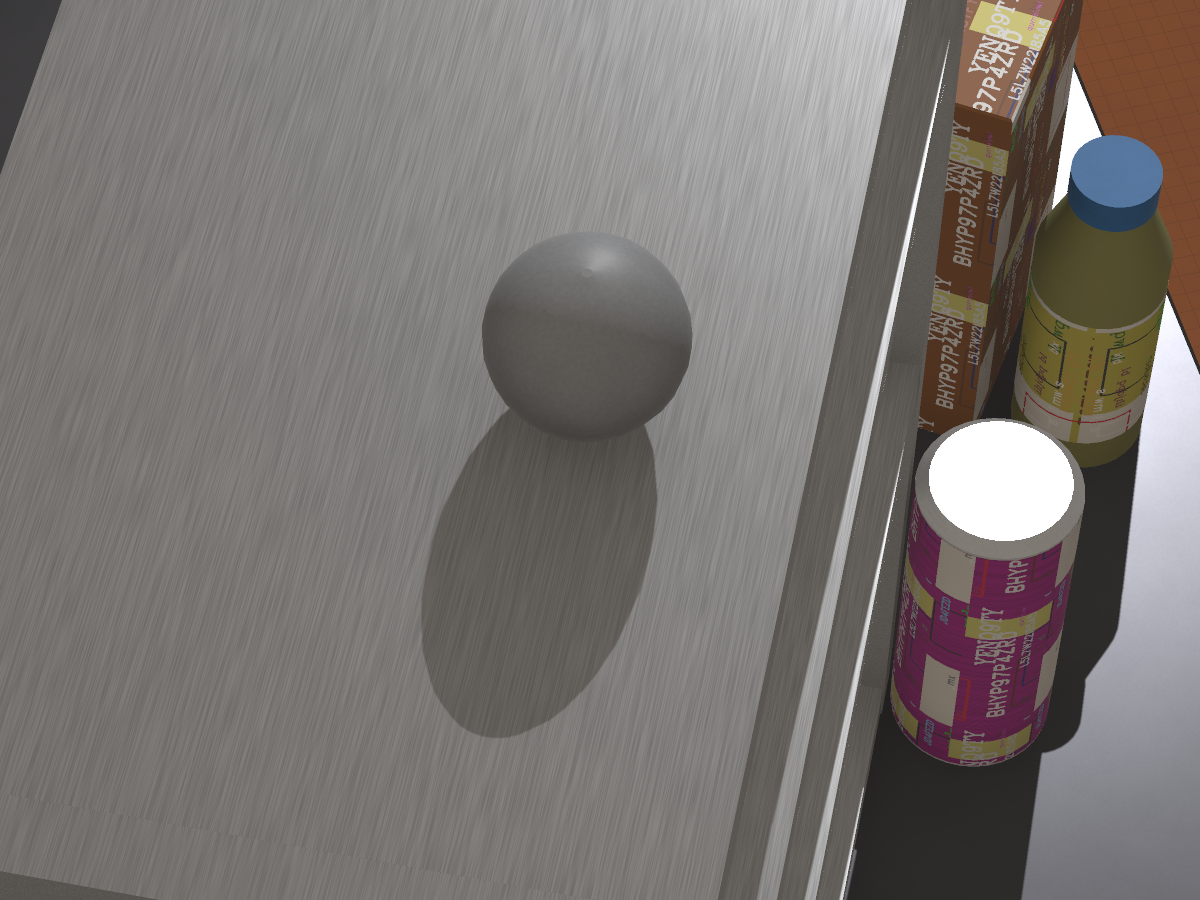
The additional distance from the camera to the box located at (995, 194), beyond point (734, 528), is 59 cm.
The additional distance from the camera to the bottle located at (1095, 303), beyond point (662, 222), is 58 cm.
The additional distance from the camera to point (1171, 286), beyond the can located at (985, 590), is 123 cm.
